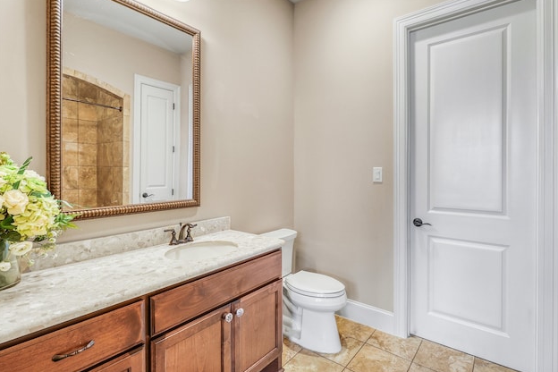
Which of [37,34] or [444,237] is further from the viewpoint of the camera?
[444,237]

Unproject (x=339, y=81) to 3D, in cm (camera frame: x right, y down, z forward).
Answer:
(48, -83, 233)

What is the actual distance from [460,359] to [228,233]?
169cm

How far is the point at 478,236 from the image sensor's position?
72.7 inches

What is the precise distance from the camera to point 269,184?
2374 millimetres

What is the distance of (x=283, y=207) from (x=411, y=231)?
1.02 metres

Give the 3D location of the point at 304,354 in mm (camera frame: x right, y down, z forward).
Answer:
(169, 1113, 1924)

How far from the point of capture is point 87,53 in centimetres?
135

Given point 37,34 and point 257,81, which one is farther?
point 257,81

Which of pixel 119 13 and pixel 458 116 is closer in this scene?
pixel 119 13

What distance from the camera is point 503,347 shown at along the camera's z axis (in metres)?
1.79

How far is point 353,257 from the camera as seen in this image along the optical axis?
2314 millimetres

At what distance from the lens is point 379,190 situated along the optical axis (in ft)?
7.07

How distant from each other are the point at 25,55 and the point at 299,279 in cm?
190

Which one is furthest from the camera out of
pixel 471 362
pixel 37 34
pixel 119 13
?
pixel 471 362

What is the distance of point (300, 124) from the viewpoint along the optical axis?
8.49ft

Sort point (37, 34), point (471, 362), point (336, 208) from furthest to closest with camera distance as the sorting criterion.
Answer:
point (336, 208) → point (471, 362) → point (37, 34)

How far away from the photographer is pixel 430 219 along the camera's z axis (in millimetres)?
2022

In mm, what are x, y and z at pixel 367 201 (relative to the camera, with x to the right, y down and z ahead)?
(681, 120, 2221)

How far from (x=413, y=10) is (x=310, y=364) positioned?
2.43 m

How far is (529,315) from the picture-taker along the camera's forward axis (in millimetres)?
1697

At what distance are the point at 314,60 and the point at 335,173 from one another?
0.98 m

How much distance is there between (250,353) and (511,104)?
204cm
